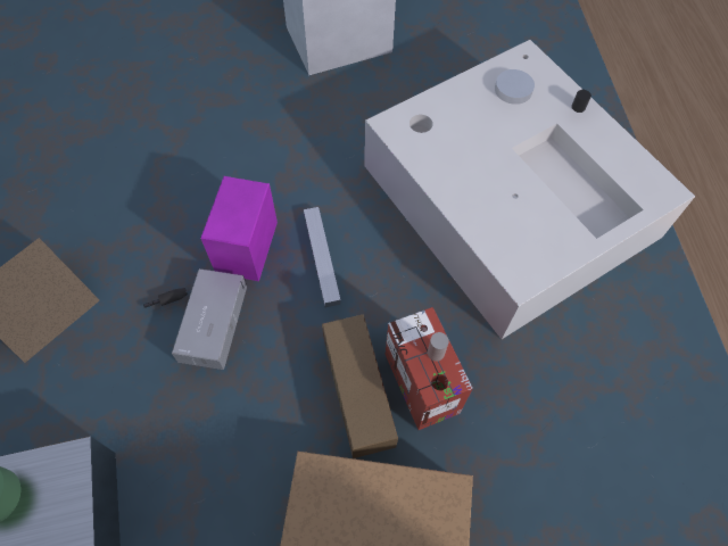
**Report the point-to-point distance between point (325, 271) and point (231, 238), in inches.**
3.5 inches

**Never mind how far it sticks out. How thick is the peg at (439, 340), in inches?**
0.5 inches

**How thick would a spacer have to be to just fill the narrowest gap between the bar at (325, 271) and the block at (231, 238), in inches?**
1.0 inches

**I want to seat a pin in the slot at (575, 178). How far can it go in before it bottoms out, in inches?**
0.8 inches

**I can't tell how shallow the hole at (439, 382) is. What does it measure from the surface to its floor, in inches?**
0.7 inches

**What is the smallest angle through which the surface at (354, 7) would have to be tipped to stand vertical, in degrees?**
0 deg

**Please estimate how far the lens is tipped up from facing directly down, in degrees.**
28 deg

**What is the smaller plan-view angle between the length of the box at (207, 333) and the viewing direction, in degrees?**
8 deg

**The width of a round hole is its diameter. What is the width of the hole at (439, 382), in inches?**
0.5 inches

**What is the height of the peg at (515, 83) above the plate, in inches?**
0.3 inches

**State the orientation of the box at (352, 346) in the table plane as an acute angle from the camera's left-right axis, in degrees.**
76 deg

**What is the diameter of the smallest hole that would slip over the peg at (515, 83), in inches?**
1.3 inches

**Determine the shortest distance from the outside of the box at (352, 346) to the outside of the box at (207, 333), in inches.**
2.9 inches

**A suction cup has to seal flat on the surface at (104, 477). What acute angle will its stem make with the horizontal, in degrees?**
0 deg

